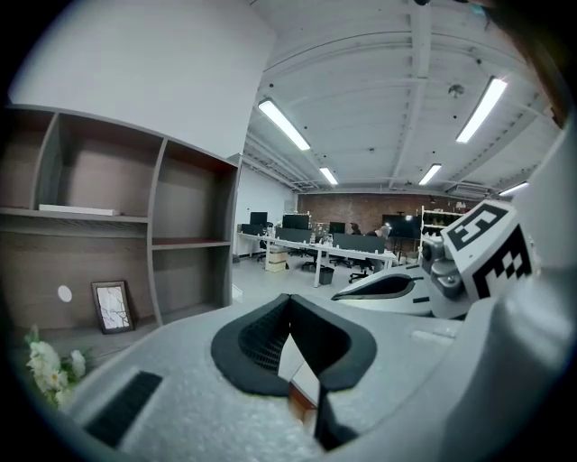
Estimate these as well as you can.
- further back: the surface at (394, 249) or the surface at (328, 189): the surface at (328, 189)
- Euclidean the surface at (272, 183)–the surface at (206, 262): 4.47 m
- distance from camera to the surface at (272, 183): 4.63 m
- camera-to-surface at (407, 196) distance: 3.69 m
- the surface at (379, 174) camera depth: 3.61 m
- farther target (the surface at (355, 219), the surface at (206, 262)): the surface at (355, 219)
